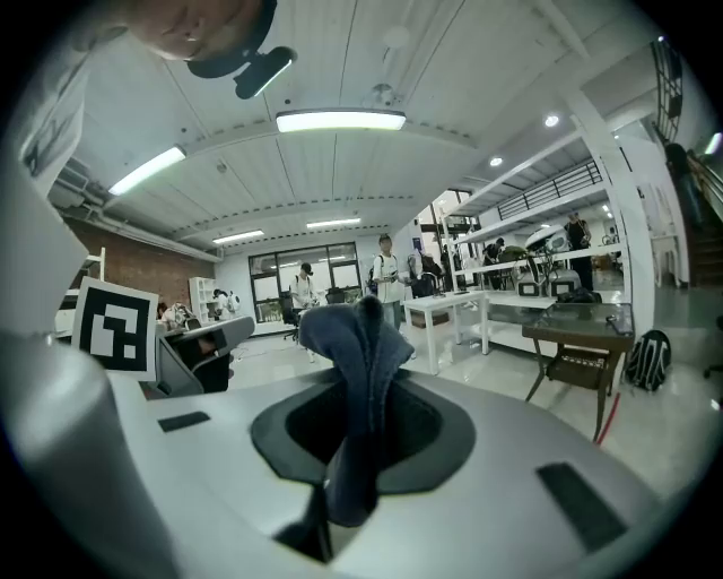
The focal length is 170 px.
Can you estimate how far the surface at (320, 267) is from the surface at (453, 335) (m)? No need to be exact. 4.04 m
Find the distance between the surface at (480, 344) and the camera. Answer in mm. 2055 mm
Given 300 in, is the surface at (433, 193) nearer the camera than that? yes
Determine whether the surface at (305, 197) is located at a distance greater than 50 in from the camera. yes
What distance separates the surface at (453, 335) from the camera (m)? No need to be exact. 2.66 m
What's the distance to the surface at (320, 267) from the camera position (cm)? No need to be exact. 511 cm
